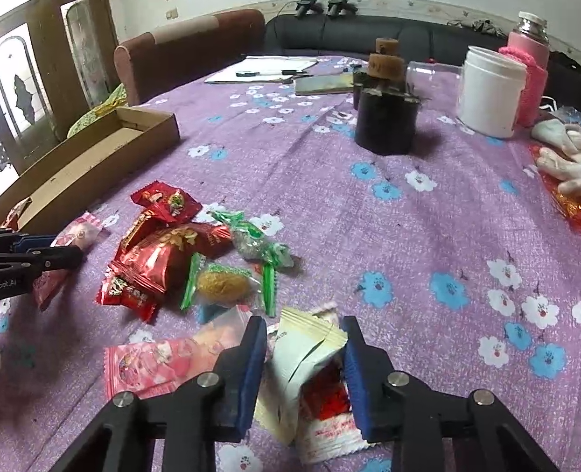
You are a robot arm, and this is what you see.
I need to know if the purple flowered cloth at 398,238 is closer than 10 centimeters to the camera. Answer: No.
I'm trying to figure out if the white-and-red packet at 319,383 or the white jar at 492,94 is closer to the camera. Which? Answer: The white-and-red packet.
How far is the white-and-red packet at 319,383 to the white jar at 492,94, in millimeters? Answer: 350 millimeters.
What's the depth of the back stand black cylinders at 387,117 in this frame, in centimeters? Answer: 22.8 centimeters.
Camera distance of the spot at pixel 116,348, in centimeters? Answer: 13.1 centimeters.
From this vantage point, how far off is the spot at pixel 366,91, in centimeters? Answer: 23.1 centimeters.
